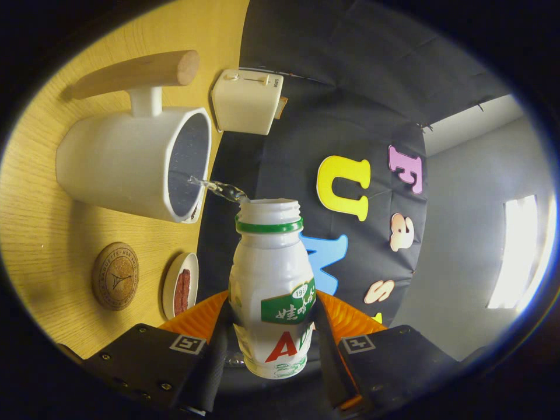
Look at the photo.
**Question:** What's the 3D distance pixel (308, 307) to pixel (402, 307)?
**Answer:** 1528 mm

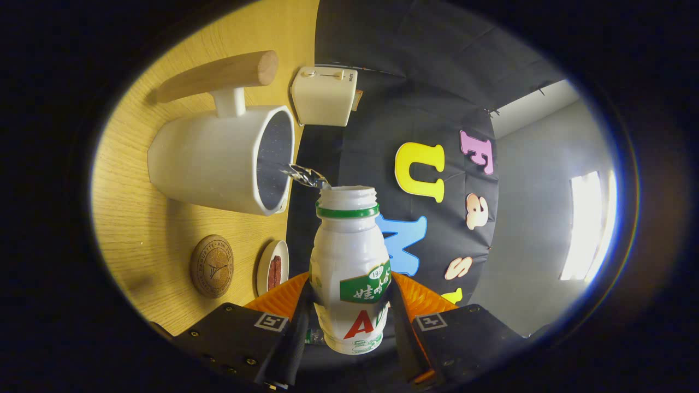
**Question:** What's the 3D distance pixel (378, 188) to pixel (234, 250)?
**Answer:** 722 mm

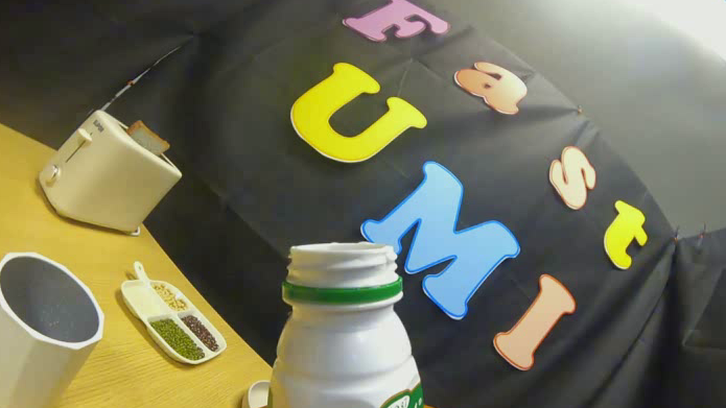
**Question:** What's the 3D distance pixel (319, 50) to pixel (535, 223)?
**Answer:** 918 mm

